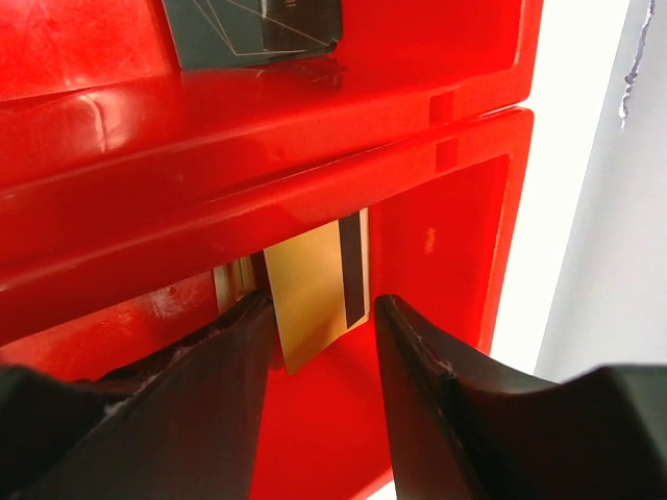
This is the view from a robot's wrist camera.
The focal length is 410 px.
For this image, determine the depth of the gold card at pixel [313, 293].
approx. 15.1 cm
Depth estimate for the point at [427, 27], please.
approx. 11.2 cm
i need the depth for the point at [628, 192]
approx. 32.6 cm
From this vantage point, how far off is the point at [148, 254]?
approx. 6.3 cm
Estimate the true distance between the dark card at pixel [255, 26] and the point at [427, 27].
approx. 5.1 cm
